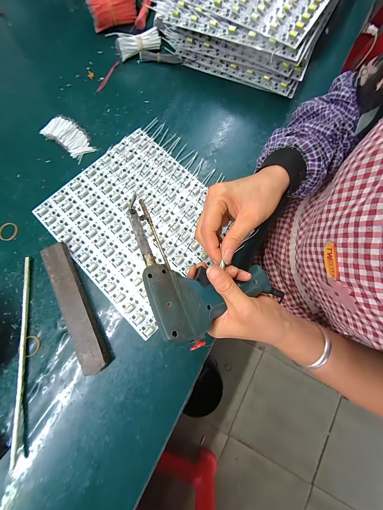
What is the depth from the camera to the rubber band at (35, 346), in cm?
28.1
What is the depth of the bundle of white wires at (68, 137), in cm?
35.2
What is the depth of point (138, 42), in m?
0.374
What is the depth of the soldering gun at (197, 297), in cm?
22.5
